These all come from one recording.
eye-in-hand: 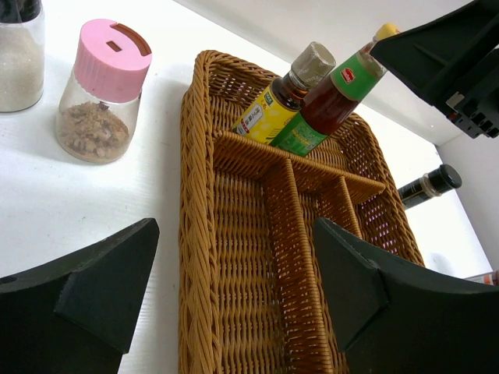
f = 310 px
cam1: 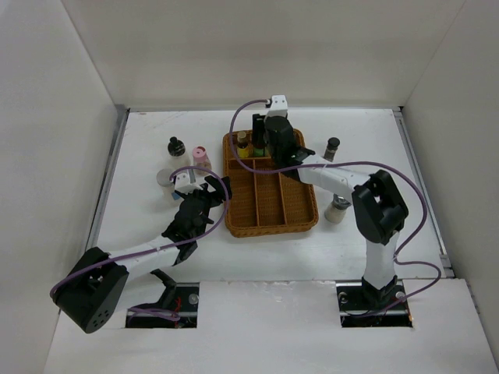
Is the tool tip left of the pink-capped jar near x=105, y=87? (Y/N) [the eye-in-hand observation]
N.

